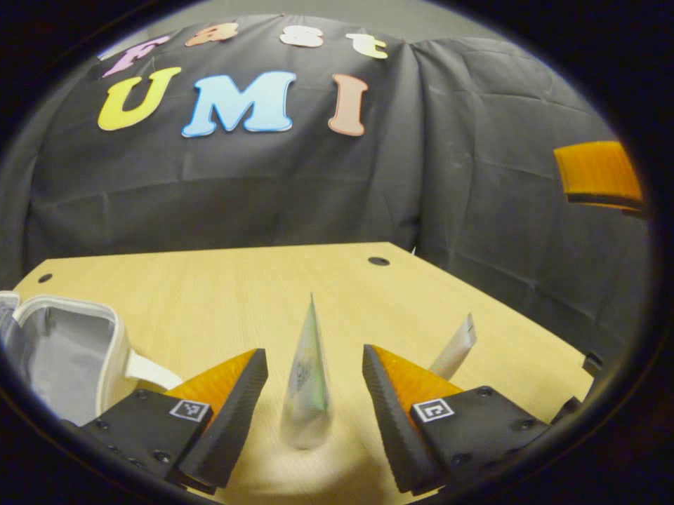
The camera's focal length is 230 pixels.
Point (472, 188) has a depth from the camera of 0.789 metres.
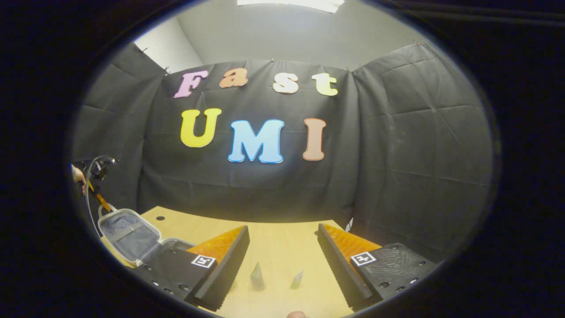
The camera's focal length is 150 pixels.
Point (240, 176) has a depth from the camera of 0.820 metres.
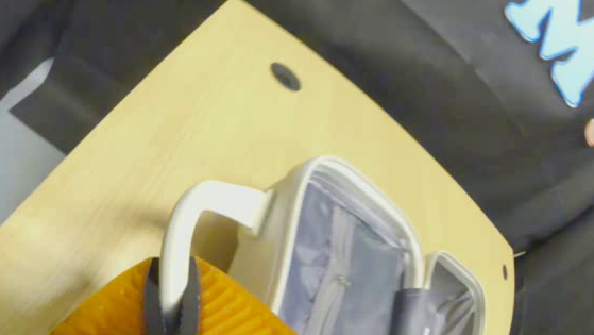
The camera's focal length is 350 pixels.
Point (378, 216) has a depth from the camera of 0.364 metres.
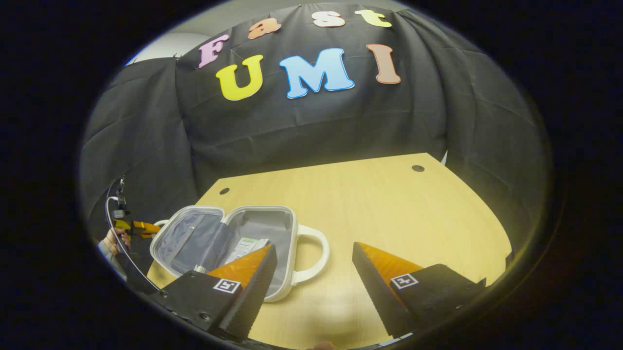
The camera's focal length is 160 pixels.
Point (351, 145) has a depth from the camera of 0.766 metres.
